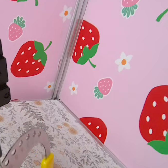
1. From this vantage point, how far off is the spot at pixel (30, 23), in centimeters?
72.6 cm
2. Estimate the distance from the camera to the spot at pixel (112, 44). In centimeters, please.
74.1 cm
3. Quick one: depth of the spot at pixel (60, 59), in centimeters?
89.9 cm
4. For my depth test, please say which of the spot at pixel (36, 84) and the spot at pixel (137, 90) is the farther object.
the spot at pixel (36, 84)
5. How far into the scene is the spot at pixel (99, 132), counting from the camera, in centimeters?
77.2 cm
